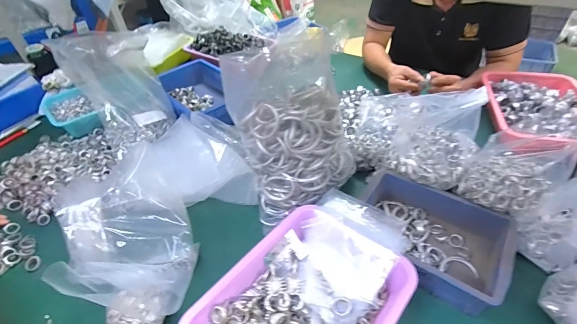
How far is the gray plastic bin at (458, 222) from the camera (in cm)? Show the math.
Opposite edges: (359, 198), (514, 260)
Actual size ≈ 30.3 cm
Apparent size = √((514 − 359)² + (260 − 198)²) = 167 px
Focal length ≈ 300 px
Depth = focal length × actual size ÷ apparent size = 300 × 30.3 ÷ 167 = 54.4 cm
